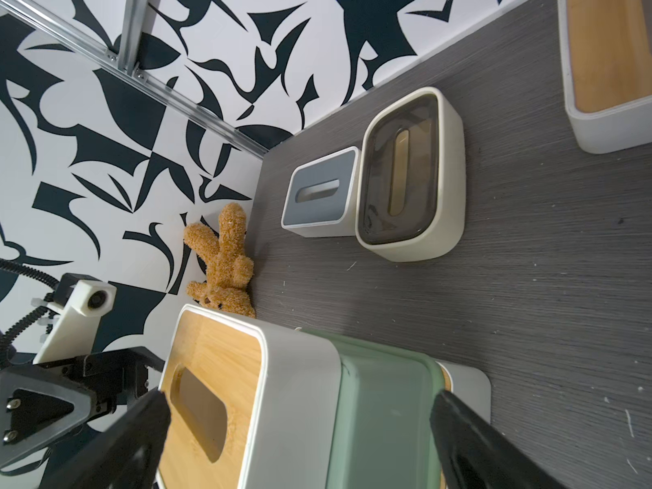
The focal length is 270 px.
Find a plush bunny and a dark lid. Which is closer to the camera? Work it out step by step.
Plush bunny: at (221, 292), depth: about 64.3 cm
Dark lid: at (397, 199), depth: about 33.8 cm
Comparison: 33.8 < 64.3
Closer: dark lid
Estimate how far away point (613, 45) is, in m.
0.220
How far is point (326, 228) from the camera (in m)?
0.466
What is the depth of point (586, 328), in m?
0.231
